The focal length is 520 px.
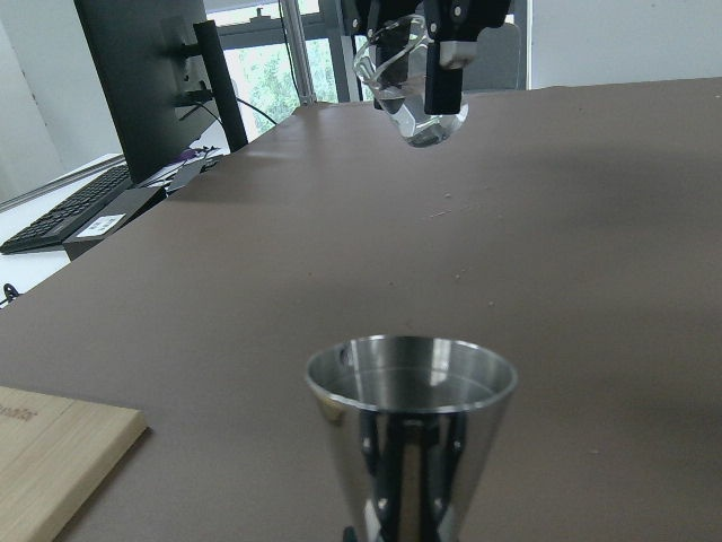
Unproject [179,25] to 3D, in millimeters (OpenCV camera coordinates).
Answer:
(-349, -477, 1005)

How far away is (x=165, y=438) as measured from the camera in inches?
15.24

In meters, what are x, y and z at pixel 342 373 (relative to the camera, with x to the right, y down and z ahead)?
(-0.005, 0.025, 0.134)

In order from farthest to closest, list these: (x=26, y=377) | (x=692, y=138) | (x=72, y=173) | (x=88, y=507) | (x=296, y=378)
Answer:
(x=72, y=173), (x=692, y=138), (x=26, y=377), (x=296, y=378), (x=88, y=507)

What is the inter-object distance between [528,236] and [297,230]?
11.20 inches

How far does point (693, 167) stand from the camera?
0.668m

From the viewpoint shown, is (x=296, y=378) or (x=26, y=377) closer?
(x=296, y=378)

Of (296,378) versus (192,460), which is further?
(296,378)

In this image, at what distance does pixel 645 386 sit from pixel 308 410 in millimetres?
239

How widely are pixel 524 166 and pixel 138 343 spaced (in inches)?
21.92

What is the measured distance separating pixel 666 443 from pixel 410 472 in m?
0.286

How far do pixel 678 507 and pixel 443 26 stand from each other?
0.286 metres

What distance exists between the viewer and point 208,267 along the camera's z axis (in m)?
0.622

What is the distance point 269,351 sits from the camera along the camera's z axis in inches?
18.13

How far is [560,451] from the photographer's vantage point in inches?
12.93

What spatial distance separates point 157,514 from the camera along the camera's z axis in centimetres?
33.0

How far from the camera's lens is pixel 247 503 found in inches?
12.91

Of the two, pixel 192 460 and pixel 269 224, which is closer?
pixel 192 460

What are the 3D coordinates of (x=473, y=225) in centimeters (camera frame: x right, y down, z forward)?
(13.1, -5.7, 61.5)

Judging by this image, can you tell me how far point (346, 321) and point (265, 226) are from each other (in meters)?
0.268

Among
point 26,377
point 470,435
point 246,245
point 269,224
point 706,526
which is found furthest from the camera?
point 269,224

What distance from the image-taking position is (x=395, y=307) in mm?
491

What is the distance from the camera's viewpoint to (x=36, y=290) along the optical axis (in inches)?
25.01
